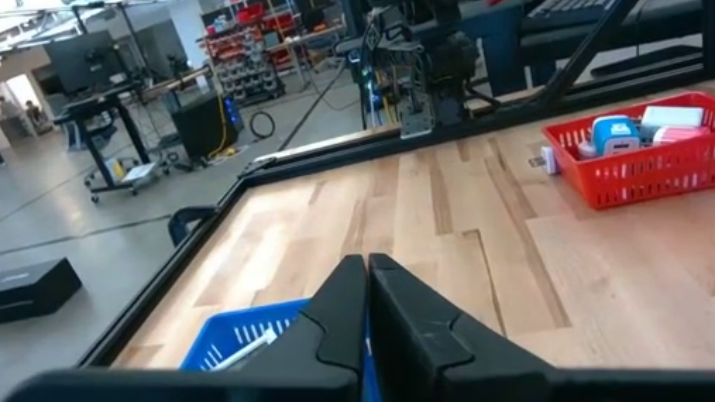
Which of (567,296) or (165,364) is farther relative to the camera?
(165,364)

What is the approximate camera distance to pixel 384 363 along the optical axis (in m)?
0.086

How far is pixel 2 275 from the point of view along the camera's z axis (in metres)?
2.647

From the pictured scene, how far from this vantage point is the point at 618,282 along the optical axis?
35.1 centimetres

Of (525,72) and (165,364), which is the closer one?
(165,364)

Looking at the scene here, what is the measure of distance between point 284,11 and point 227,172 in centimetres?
208.7

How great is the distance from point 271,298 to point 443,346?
1.364ft

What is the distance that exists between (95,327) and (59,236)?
6.001 ft

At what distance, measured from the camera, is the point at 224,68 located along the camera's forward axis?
4.954 m

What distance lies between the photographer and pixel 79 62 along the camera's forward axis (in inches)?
134.36

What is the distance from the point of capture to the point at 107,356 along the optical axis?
431 mm

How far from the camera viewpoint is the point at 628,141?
0.428m

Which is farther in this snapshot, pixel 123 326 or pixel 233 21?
pixel 233 21

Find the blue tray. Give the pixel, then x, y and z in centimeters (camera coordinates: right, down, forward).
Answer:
(246, 337), at (-8.6, 10.5, 34.6)

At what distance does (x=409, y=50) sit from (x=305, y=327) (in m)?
0.650

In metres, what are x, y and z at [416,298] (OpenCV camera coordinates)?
(0.010, 0.017, 0.082)

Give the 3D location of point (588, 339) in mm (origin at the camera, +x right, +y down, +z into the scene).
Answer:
(152, 91, 314)

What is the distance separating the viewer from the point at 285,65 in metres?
5.224
